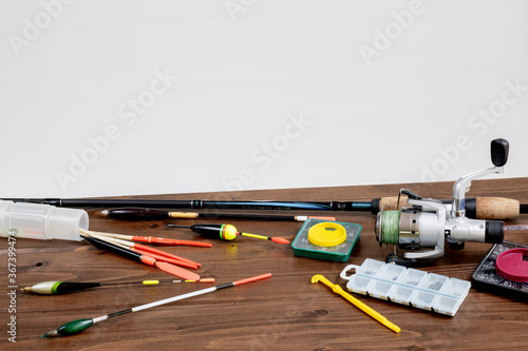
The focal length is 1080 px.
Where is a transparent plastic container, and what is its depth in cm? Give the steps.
Position in the image: (407, 286)
Endpoints: (341, 272), (465, 297)
Size in pixels = sqrt((465 - 341)^2 + (297 - 272)^2) = 126 px
Actual size: about 12.7 cm
Distance from the camera = focal length * actual size / size in pixels = 1080 * 12.7 / 126 = 108.9 cm
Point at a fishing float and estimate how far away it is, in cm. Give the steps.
Position in the image: (193, 214)
Endpoints: (100, 212), (335, 218)
Size in pixels = sqrt((335 - 100)^2 + (218 - 212)^2) = 235 px
Actual size: about 27.4 cm
Distance from the camera = focal length * actual size / size in pixels = 1080 * 27.4 / 235 = 125.9 cm
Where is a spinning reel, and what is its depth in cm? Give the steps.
Position in the image: (439, 219)
Endpoints: (387, 257), (507, 159)
Size in pixels = sqrt((507 - 387)^2 + (257 - 159)^2) = 155 px
Actual size: about 16.1 cm
Distance from the camera = focal length * actual size / size in pixels = 1080 * 16.1 / 155 = 112.2 cm
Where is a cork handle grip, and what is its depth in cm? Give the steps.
Position in the image: (496, 208)
Endpoints: (476, 207), (519, 209)
Size in pixels = sqrt((519 - 476)^2 + (209 - 207)^2) = 43 px
Actual size: about 4.7 cm
Distance from the camera = focal length * actual size / size in pixels = 1080 * 4.7 / 43 = 118.0 cm
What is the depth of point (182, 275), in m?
1.14
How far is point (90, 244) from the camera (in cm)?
121.7
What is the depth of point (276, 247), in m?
1.19
